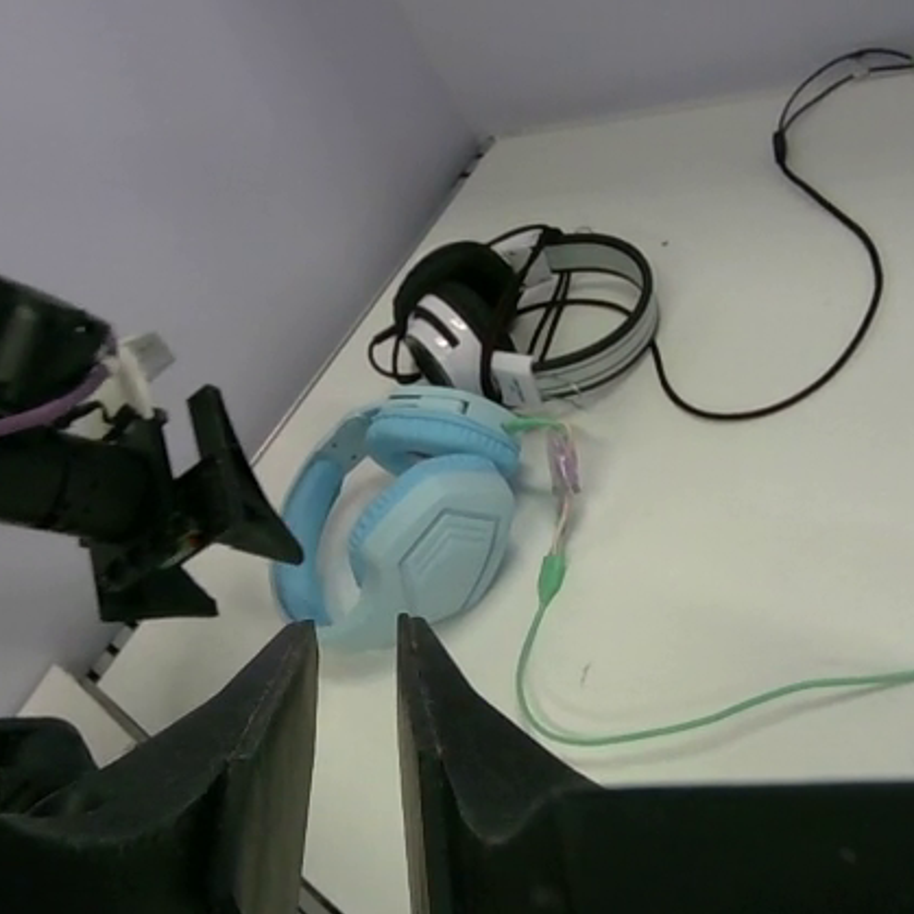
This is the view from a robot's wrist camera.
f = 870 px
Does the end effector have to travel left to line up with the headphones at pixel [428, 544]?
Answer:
No
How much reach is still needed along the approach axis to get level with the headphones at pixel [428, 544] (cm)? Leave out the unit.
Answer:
23.5
